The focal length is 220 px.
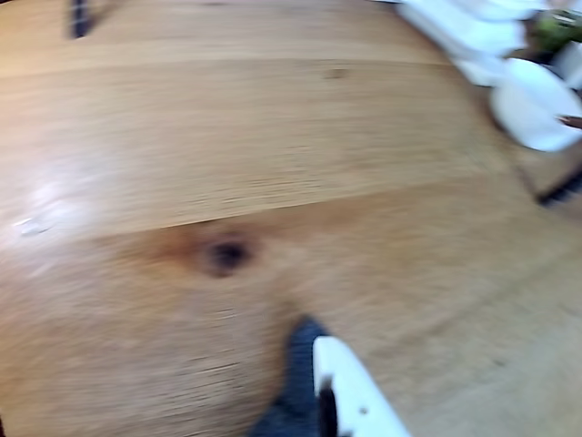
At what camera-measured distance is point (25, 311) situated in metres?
0.106

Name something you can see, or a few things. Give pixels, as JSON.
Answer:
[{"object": "cloth", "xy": [291, 381]}, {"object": "knot", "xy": [225, 255]}]
